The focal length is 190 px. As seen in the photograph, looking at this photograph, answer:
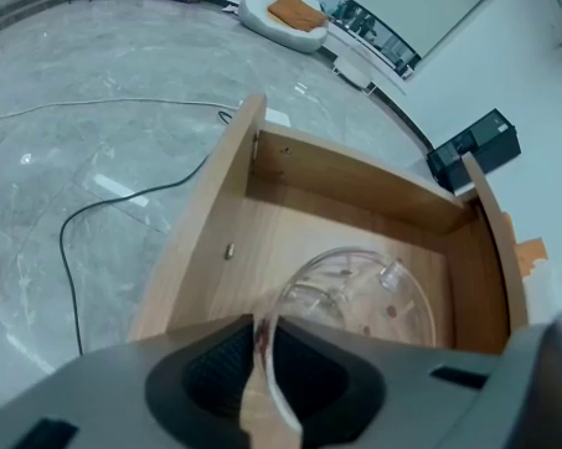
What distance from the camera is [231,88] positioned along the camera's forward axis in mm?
716

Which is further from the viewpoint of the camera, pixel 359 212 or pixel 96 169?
pixel 96 169

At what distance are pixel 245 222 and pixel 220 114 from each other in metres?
0.628

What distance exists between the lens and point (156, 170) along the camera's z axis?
429 mm

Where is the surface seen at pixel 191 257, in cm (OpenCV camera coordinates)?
(-3.8, 1.4, 7.5)

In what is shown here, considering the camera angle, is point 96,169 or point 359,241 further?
point 96,169

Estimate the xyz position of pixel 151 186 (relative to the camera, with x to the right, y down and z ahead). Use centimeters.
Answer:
(-32.8, -9.8, 40.9)

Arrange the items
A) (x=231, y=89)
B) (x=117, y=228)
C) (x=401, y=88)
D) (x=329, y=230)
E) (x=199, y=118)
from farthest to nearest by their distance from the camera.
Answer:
(x=401, y=88) > (x=231, y=89) > (x=199, y=118) > (x=117, y=228) > (x=329, y=230)

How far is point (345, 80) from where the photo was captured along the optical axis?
1690 millimetres

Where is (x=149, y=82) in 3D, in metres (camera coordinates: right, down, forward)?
(-0.501, -0.567, 0.523)

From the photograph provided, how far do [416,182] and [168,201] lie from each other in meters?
0.487

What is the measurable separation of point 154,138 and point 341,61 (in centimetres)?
206.5

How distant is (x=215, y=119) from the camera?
1.952ft

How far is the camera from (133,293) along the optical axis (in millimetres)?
308

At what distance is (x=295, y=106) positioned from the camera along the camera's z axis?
0.897 meters

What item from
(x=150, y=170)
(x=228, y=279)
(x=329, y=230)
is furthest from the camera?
(x=150, y=170)

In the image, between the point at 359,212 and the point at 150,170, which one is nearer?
the point at 359,212

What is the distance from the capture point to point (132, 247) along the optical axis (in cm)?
33.9

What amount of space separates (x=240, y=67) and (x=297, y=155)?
1068mm

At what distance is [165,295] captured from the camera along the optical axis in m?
0.064

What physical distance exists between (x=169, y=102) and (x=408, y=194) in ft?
2.481

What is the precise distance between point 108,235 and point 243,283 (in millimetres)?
389

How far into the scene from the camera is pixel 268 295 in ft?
0.516
